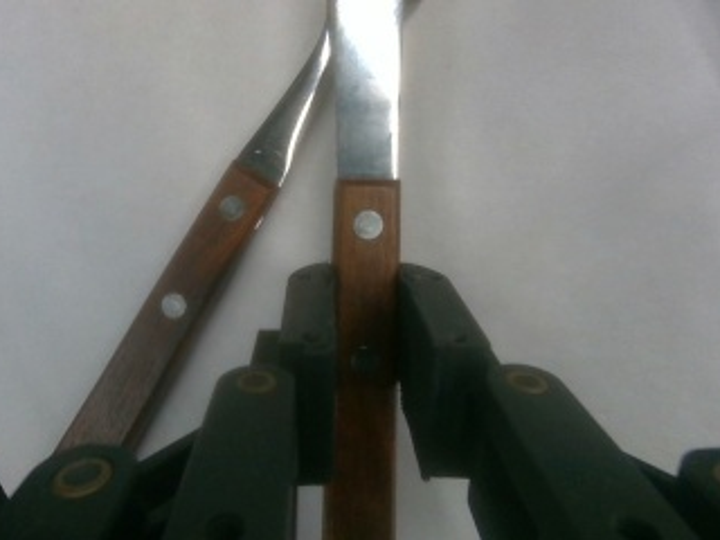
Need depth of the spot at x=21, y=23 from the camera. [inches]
Around 4.7 inches

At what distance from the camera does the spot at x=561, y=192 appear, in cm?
Around 13.0 centimetres

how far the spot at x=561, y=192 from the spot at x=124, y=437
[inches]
Around 4.9 inches

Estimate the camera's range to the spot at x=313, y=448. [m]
Around 0.068 metres

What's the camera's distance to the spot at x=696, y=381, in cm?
Around 13.3 centimetres

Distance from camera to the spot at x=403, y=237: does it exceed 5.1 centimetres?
Yes

